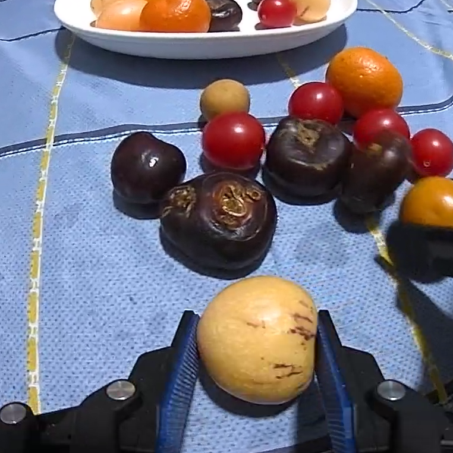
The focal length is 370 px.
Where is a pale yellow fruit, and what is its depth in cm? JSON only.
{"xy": [258, 327], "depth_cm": 10.1}
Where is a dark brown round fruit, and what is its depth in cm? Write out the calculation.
Position in the image: (148, 166)
Edges: (129, 202), (161, 140)
Apparent size = sqrt((161 - 129)^2 + (202 - 140)^2) = 70 px
Physical size: about 2.9 cm
Distance = focal length * physical size / apparent size = 370 * 2.9 / 70 = 15.3 cm
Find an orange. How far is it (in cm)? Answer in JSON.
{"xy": [367, 82], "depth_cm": 18.1}
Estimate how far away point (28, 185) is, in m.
0.164
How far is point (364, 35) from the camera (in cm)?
28.6
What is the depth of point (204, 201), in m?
0.140
